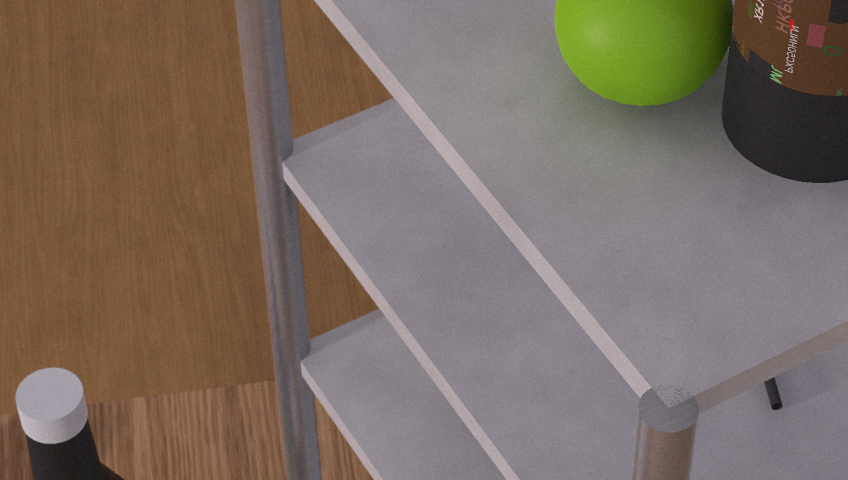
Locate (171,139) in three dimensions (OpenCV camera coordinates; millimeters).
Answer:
(-297, -118, 2537)

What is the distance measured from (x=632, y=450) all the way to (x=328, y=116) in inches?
70.06

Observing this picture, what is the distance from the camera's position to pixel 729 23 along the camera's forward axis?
0.712 m

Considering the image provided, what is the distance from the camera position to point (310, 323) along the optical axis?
234.6cm

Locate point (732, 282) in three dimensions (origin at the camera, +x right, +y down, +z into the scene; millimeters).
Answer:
(97, 13, 682)

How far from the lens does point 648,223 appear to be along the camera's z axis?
0.699 metres

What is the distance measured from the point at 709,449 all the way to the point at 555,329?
80 mm

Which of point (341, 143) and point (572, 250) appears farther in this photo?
point (341, 143)

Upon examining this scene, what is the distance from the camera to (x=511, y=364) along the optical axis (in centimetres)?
83.2

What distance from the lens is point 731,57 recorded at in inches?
27.75

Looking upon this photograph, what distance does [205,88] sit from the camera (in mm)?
2593

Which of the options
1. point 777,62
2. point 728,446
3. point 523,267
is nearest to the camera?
point 777,62

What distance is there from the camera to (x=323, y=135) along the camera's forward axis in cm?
91.6

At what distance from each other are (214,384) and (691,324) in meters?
1.654

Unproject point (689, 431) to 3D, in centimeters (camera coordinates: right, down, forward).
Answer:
(7.9, 5.7, 64.6)

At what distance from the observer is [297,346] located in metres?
0.997

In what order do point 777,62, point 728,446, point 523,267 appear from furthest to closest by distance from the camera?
point 523,267 → point 728,446 → point 777,62

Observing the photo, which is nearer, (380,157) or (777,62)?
(777,62)

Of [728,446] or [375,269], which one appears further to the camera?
[375,269]

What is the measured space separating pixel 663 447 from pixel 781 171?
0.114 meters

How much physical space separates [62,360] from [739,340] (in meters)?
1.723

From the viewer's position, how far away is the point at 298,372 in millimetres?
1011

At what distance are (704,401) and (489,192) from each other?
105 mm
